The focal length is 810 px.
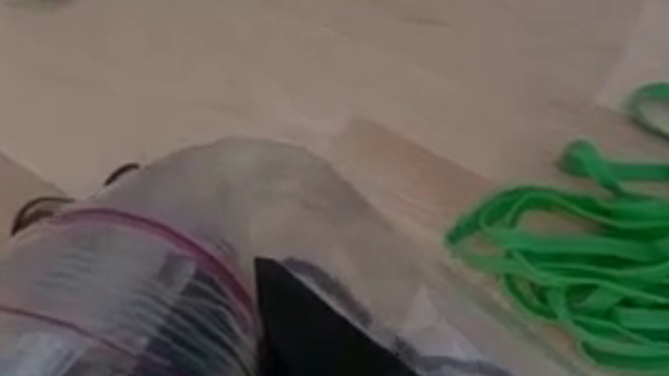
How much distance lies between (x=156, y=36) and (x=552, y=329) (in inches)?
7.56

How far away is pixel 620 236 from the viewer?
0.289m

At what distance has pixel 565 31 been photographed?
0.318 metres

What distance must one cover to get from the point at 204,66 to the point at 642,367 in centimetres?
19.4

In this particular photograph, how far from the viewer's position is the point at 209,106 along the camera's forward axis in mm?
333

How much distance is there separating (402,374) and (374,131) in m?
0.250

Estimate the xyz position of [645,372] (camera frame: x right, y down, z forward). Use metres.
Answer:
(0.099, 0.060, 0.292)

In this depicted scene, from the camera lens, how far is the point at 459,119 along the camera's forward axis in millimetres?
319

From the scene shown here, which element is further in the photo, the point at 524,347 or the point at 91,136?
the point at 91,136

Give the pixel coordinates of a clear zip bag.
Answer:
(124,284)

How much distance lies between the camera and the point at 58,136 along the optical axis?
33.9 cm

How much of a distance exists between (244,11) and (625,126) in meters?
0.150

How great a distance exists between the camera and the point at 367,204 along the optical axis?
12.55 inches

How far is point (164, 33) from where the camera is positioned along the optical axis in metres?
0.339

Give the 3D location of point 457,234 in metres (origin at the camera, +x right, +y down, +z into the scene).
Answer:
(0.043, 0.017, 0.312)

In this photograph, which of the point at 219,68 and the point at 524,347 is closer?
the point at 524,347

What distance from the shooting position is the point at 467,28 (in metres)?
0.323
